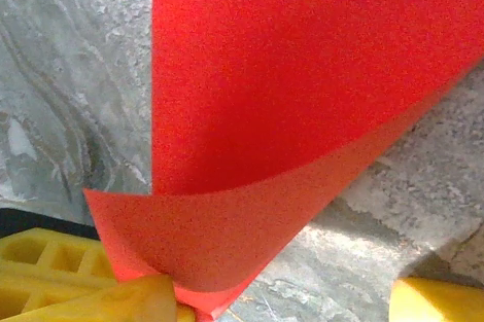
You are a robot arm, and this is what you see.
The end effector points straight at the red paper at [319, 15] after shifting 0.01 metres to the right and 0.06 metres up.
